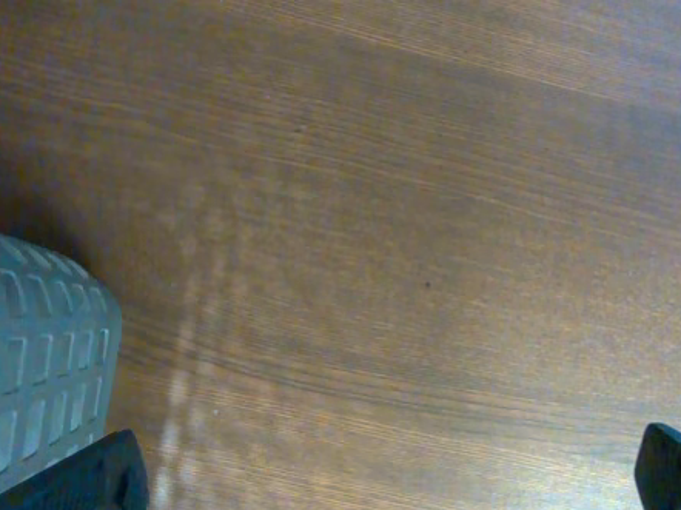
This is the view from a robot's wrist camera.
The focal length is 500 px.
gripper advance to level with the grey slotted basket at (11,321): 122 millimeters
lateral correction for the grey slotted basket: 174 millimeters left
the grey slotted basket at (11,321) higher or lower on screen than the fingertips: higher
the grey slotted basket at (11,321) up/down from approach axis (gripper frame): 44 millimeters down
